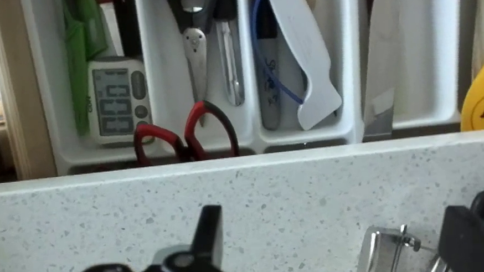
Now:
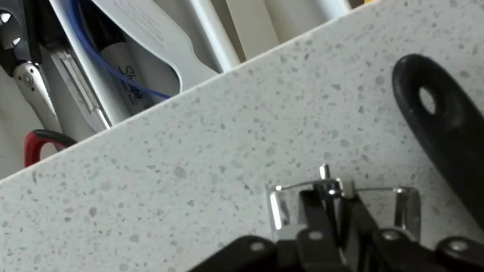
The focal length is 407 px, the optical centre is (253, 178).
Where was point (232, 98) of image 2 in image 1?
[372, 169]
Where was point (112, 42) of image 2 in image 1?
[267, 36]
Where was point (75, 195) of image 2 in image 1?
[256, 193]
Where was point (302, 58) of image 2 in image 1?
[424, 160]
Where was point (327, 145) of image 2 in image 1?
[415, 217]
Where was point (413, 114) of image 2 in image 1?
[475, 225]
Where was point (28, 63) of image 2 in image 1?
[199, 30]
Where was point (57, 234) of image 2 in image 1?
[238, 212]
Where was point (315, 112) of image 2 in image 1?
[417, 195]
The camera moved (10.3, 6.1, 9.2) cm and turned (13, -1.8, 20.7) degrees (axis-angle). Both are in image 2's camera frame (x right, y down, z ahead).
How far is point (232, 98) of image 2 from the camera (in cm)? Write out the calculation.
Match in image 1: (372, 169)
Lens distortion: small
Without the rotation = (372, 169) rotated by (-13, 1.8, -20.7) degrees = (393, 216)
Disparity in x = 393 − 232 = 161 px
Pixels from centre = 393 − 253 = 140 px
Depth = (focal length × move right − pixels from centre × move ahead) / disparity = (407 × 10.3 − 140 × 9.2) / 161 = (4192.1 − 1288) / 161 = 2904.1 / 161 = 18.0 cm
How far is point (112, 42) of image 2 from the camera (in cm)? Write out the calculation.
Match in image 1: (267, 36)
Lens distortion: small
Without the rotation = (267, 36) rotated by (-13, 1.8, -20.7) degrees = (246, 133)
Disparity in x = 246 − 112 = 134 px
Pixels from centre = 246 − 253 = -7 px
Depth = (focal length × move right − pixels from centre × move ahead) / disparity = (407 × 10.3 − (-7) × 9.2) / 134 = (4192.1 − (-64.4)) / 134 = 4256.5 / 134 = 31.8 cm
